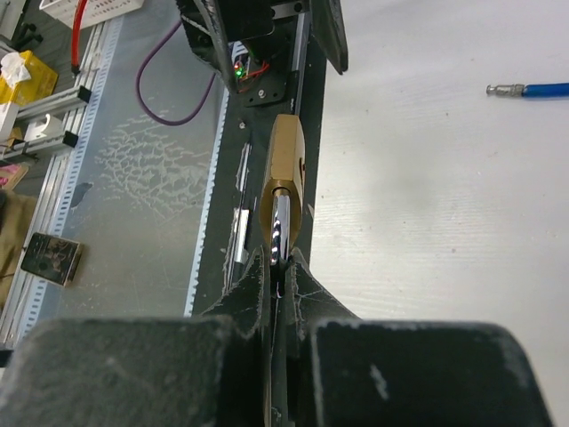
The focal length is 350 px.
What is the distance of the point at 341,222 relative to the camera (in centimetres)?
39.6

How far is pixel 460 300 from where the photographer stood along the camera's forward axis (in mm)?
318

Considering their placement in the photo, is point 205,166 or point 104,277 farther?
point 104,277

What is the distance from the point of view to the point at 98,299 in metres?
0.54

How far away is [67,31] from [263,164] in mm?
3452

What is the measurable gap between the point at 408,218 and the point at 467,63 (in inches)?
7.34

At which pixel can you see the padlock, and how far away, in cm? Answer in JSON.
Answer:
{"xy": [286, 170], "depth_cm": 12.7}

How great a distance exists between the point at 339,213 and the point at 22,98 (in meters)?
3.05

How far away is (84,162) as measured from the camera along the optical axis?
26.72 inches

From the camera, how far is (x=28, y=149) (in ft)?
2.48

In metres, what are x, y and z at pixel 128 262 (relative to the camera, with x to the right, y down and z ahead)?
(-0.241, 0.075, 0.534)

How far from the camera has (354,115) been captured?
1.408 ft

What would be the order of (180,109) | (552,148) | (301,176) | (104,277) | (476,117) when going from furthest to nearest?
1. (180,109)
2. (104,277)
3. (476,117)
4. (552,148)
5. (301,176)

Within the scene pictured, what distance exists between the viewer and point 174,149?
1.846 ft

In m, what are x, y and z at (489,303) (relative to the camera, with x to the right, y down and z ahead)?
(0.183, 0.080, 0.307)

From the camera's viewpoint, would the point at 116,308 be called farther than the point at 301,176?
Yes

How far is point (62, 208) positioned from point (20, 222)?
0.34 metres

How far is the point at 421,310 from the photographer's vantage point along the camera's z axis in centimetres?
33.1
